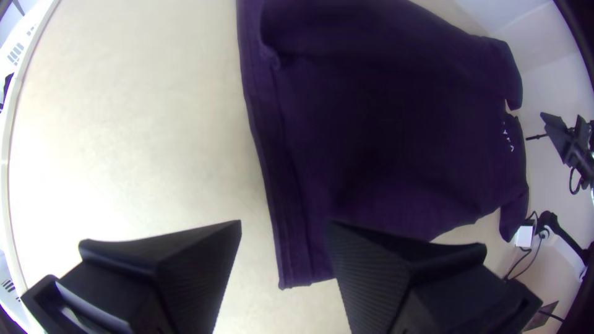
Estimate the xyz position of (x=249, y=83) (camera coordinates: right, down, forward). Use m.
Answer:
(-0.023, -0.060, 0.137)

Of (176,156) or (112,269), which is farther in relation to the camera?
(176,156)

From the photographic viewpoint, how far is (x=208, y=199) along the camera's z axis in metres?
0.131

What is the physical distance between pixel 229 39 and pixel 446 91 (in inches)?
9.05

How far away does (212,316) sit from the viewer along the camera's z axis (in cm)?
7.2

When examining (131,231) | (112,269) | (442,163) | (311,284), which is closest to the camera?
(112,269)

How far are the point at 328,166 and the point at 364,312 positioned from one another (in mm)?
95

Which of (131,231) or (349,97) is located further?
(349,97)

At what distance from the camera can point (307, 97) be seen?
140 mm

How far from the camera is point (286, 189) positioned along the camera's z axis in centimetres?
13.3

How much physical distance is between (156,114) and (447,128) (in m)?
0.265

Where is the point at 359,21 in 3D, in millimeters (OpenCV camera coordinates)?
(71, -139, 152)

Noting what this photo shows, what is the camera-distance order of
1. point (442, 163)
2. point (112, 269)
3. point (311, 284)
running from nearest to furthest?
point (112, 269), point (311, 284), point (442, 163)

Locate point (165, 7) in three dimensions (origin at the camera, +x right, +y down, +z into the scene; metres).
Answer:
(-0.110, -0.154, 0.133)

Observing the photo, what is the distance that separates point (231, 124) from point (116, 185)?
94 mm

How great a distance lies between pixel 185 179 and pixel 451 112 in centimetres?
26.5

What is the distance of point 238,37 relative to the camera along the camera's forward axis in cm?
14.1

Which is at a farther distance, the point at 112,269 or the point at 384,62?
the point at 384,62

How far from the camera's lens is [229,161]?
0.447ft

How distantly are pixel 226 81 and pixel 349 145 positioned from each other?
9.9 centimetres

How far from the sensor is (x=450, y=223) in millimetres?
162

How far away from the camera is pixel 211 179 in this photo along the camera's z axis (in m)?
0.133

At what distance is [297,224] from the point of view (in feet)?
0.433
